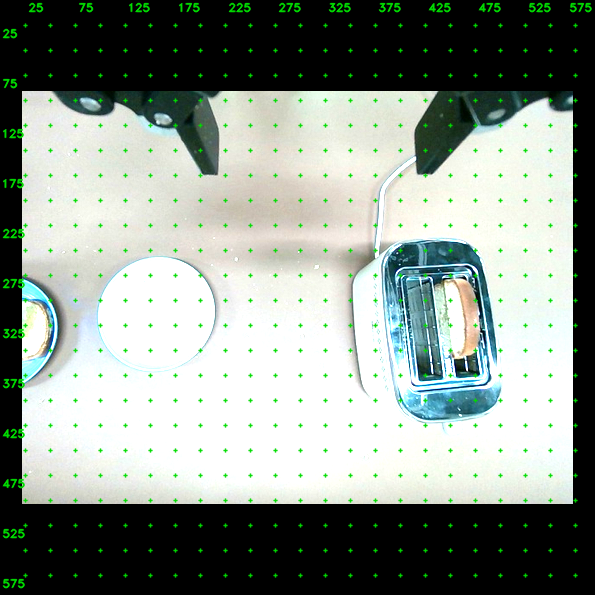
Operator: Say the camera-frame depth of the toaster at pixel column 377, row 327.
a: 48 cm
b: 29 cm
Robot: a
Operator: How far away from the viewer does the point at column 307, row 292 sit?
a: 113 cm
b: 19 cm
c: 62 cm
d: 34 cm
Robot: c
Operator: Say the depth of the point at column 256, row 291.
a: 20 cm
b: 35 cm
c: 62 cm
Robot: c
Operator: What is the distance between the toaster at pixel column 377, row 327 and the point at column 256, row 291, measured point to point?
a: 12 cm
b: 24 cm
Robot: b
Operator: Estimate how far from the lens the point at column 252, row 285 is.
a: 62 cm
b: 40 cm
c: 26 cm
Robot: a
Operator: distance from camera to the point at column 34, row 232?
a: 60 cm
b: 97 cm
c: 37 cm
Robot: a
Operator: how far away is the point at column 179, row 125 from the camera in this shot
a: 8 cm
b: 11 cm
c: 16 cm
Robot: b
